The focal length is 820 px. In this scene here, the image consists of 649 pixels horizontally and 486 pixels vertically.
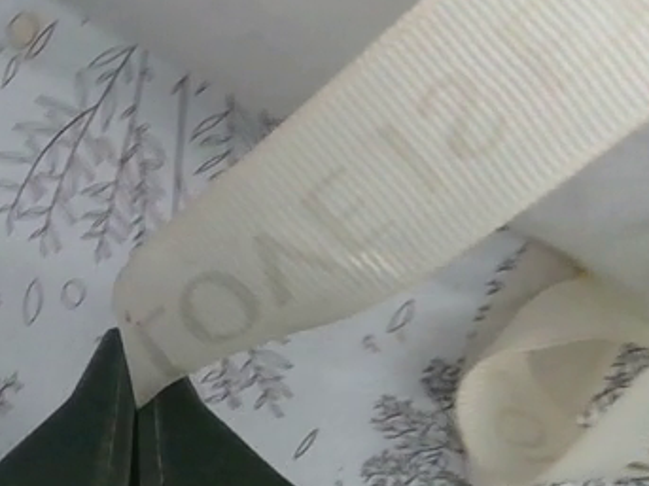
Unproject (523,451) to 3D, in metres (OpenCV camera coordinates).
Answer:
(0.037, 0.040, 0.165)

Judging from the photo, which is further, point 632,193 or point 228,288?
point 632,193

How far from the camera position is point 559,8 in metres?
0.088

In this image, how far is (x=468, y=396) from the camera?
167 millimetres

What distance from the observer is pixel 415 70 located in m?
0.090

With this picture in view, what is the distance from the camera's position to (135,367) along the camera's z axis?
0.114m

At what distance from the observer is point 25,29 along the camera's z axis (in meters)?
0.175

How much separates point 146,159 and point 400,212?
9.7 centimetres

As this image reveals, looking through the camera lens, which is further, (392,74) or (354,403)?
(354,403)

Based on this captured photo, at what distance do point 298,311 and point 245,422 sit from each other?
0.308ft

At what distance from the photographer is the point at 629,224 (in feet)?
0.467

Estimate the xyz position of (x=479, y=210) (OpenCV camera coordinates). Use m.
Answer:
(0.016, -0.004, 0.094)

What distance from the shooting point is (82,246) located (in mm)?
184

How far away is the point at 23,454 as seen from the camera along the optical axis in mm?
85

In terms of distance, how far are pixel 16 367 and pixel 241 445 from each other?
0.120 meters

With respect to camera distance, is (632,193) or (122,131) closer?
(632,193)

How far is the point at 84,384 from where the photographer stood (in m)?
0.109

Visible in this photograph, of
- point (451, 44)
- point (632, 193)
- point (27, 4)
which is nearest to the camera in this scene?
point (451, 44)

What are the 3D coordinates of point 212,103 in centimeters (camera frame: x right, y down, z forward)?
(-2.4, -3.0, 17.4)

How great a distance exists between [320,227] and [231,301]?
1.5cm

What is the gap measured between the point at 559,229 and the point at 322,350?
58 millimetres

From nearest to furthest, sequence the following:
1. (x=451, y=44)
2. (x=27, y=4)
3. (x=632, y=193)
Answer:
(x=451, y=44)
(x=632, y=193)
(x=27, y=4)

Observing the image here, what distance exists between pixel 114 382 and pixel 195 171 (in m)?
0.075
